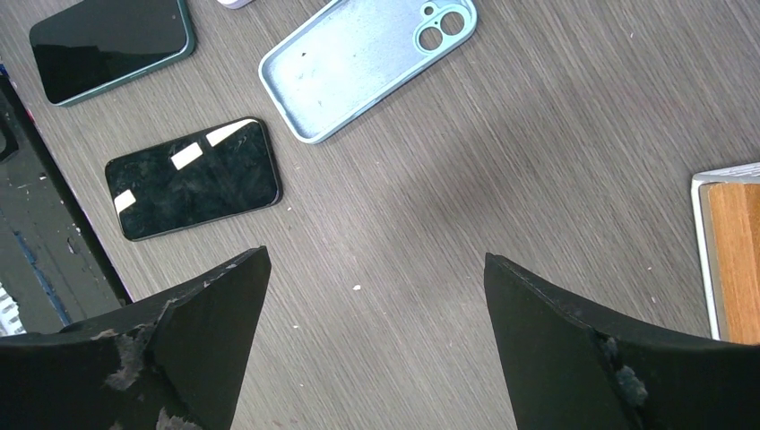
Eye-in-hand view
From the camera, how far is the phone case near column 352, row 54?
11.0 inches.

From the camera, how far is the black phone near column 199, row 179?
12.1 inches.

From the camera, how far is the dark phone near column 107, row 40?
12.2 inches.

Relative to where the hand is now, is the dark phone near column 107, row 40 left or right?
Left.

The phone case near column 352, row 54 left of the gripper?
Yes.

Lateral offset, tool tip to the black phone near column 199, row 179?
5.6 inches to the left.

